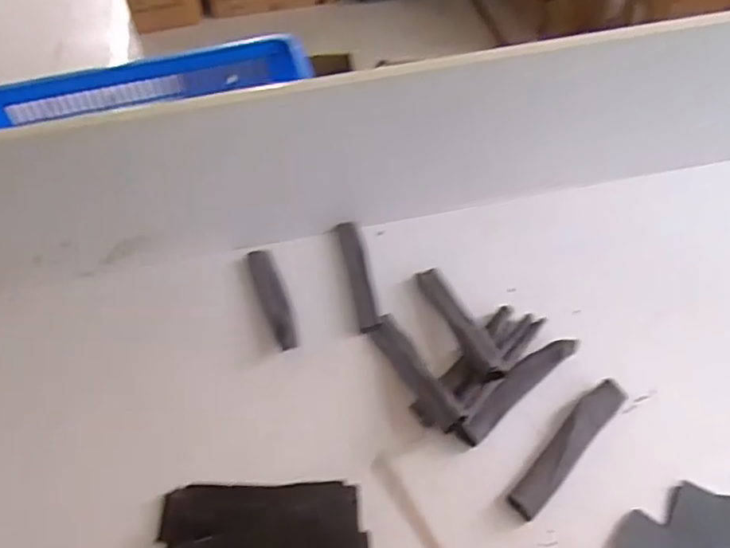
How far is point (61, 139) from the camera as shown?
2.781 feet

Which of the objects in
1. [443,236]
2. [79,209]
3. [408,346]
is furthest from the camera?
[443,236]

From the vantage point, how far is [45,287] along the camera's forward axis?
2.754 ft

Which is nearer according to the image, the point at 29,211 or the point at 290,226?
the point at 29,211

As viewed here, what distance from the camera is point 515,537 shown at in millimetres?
642

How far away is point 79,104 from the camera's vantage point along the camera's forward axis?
3.922 ft

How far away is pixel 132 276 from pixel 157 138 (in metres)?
0.20

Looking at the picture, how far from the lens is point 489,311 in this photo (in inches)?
31.85

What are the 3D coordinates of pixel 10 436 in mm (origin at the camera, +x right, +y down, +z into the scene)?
(-429, 196, 752)

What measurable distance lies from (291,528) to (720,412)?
0.51 metres

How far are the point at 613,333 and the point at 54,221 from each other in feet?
2.49

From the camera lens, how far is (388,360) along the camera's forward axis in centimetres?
77.0

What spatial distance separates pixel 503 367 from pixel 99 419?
19.94 inches

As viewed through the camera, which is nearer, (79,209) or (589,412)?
(589,412)

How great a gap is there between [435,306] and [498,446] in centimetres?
19.8

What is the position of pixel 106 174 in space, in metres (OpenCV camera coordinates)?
(-0.364, -0.140, 0.874)

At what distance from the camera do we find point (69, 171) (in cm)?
85.4

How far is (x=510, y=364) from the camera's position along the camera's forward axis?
0.75m

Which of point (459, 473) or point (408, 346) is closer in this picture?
point (459, 473)

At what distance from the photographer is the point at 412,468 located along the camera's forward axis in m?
0.69

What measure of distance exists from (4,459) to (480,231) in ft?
2.31

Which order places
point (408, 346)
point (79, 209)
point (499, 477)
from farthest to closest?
1. point (79, 209)
2. point (408, 346)
3. point (499, 477)

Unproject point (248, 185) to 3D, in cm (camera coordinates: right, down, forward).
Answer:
(-17.8, -13.6, 95.7)
